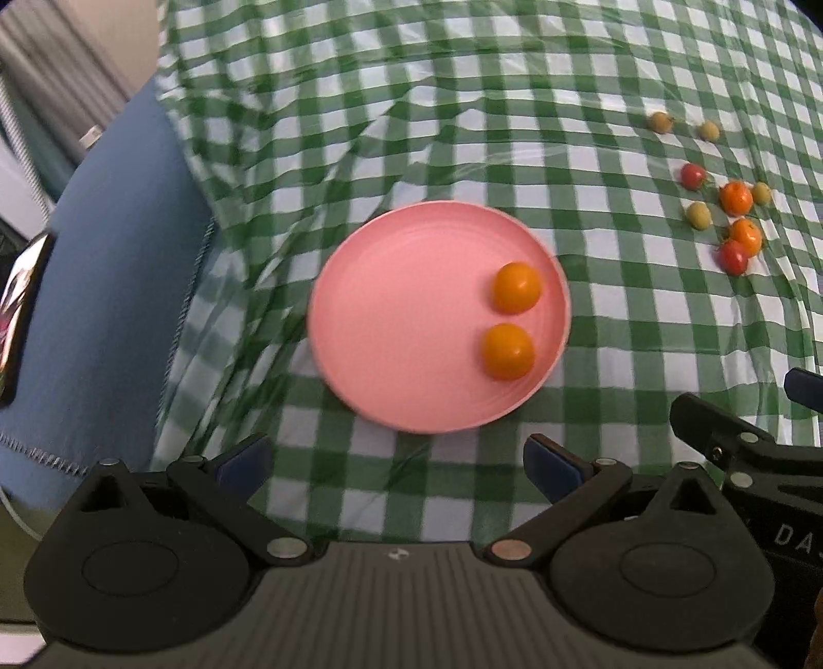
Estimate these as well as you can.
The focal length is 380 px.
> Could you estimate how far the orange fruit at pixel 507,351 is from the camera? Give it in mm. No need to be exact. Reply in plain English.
Roughly 250 mm from the viewpoint.
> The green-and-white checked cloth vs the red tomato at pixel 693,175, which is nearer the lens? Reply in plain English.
It looks like the red tomato is nearer.
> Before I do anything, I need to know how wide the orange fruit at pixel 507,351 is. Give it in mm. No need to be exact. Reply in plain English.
37 mm, roughly.
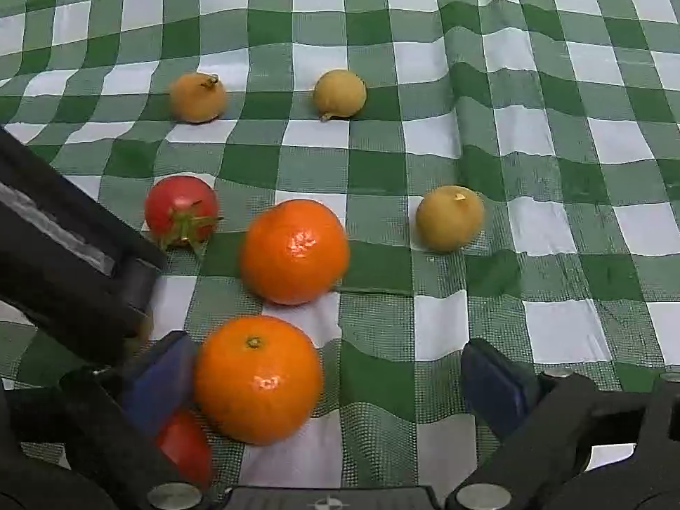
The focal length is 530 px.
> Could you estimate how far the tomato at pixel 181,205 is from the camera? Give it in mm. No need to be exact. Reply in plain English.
Roughly 203 mm from the viewpoint.
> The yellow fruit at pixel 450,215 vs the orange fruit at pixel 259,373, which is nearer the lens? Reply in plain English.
It looks like the orange fruit is nearer.
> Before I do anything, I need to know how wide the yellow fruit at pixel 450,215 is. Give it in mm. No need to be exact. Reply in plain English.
28 mm, roughly.
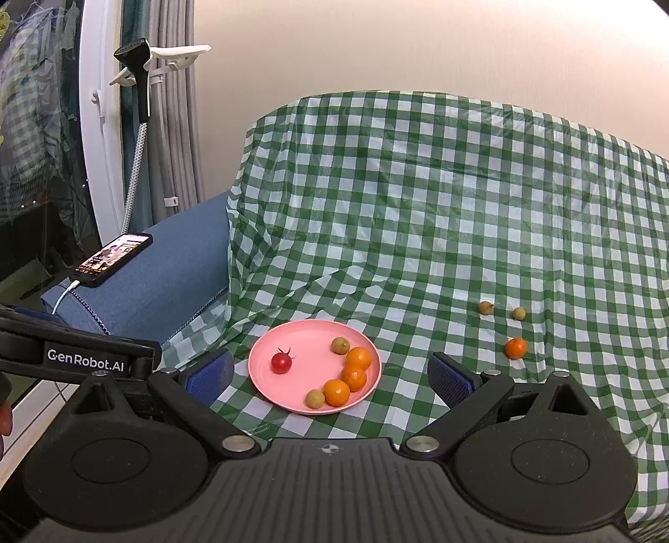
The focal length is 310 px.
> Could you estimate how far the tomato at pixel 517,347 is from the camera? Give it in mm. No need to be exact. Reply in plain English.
Roughly 462 mm from the viewpoint.
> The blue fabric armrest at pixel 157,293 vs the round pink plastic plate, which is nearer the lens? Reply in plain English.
It looks like the blue fabric armrest is nearer.
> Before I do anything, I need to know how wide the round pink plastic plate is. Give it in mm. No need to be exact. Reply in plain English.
196 mm, roughly.
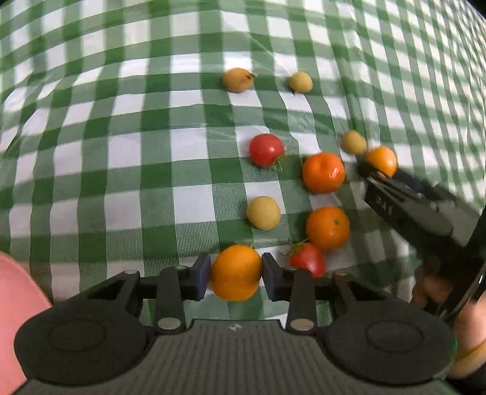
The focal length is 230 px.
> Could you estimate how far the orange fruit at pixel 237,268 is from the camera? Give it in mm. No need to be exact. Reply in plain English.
Roughly 126 mm from the viewpoint.
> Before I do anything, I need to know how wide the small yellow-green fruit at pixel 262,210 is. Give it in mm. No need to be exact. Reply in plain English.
27 mm, roughly.
